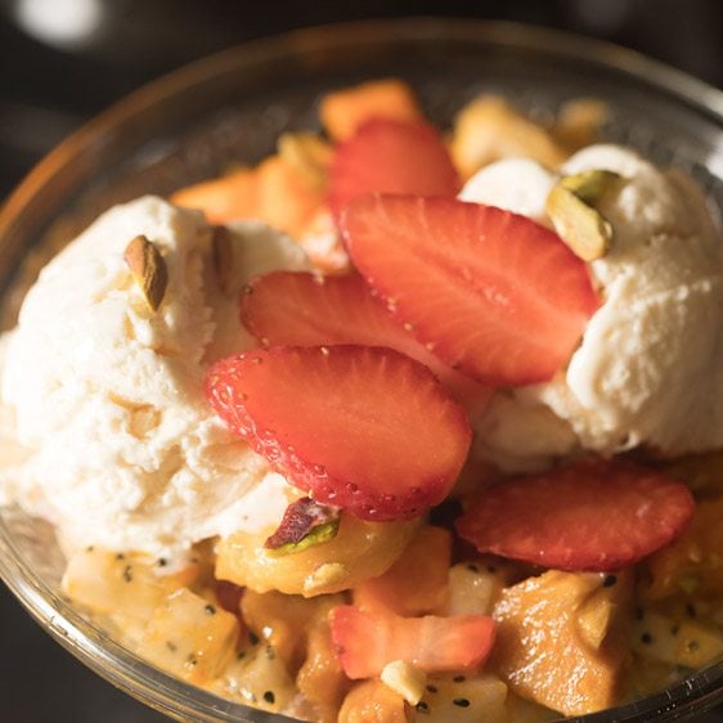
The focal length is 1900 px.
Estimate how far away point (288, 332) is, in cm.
28.2
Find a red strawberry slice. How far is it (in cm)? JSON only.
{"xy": [347, 425], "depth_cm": 26.9}
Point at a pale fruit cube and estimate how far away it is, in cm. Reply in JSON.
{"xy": [113, 584], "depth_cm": 28.0}
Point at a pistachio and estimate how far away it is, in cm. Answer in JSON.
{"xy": [582, 212], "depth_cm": 28.4}
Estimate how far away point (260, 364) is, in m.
0.269
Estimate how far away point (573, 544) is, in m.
0.277
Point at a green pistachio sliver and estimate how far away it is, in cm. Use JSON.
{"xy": [147, 269], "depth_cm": 27.3}
